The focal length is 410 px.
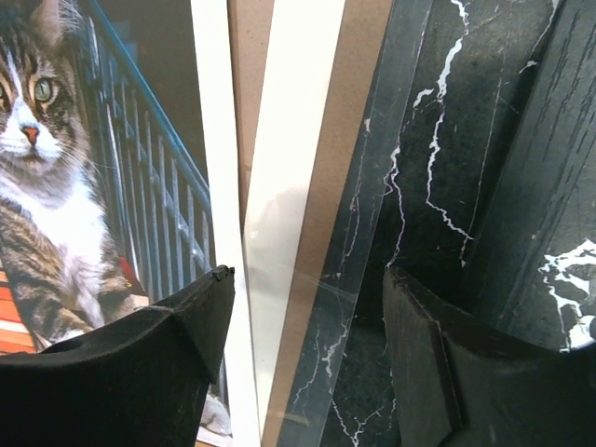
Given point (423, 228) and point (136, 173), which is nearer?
point (423, 228)

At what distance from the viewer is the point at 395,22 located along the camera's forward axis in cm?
12.4

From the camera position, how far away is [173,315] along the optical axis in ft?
0.317

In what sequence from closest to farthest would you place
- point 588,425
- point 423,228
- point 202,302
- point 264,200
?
point 588,425, point 202,302, point 423,228, point 264,200

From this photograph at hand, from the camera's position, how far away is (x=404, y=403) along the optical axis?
0.110 metres

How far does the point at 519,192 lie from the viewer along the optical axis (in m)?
0.123

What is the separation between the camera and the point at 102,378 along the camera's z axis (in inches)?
2.50

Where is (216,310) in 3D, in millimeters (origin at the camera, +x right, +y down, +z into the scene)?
(-25, 27, 127)

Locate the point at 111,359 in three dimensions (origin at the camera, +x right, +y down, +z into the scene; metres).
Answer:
(-0.030, 0.022, 0.067)

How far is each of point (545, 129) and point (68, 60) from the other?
0.630 feet

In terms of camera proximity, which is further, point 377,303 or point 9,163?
point 9,163

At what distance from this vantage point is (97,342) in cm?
8.1

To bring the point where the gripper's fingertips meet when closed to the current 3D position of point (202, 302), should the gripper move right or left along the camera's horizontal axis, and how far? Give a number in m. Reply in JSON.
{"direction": "left", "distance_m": 0.029}

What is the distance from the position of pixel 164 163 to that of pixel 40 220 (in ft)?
0.315

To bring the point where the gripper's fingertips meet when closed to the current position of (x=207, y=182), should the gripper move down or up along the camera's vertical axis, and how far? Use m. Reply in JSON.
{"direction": "up", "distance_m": 0.036}

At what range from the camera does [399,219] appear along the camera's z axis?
5.60 inches

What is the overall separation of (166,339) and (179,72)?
0.112 metres

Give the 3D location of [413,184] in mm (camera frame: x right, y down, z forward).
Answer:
(40, -13, 136)

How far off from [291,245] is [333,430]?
90mm

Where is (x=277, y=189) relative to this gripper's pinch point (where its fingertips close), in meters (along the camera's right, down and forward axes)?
(-0.011, -0.032, 0.009)

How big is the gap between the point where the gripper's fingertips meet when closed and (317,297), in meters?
0.020

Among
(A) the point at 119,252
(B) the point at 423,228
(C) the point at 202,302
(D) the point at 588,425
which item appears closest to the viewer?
(D) the point at 588,425

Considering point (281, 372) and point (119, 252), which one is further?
point (119, 252)

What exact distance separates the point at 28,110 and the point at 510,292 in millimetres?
229

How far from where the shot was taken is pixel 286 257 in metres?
0.165

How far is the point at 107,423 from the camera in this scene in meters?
0.065
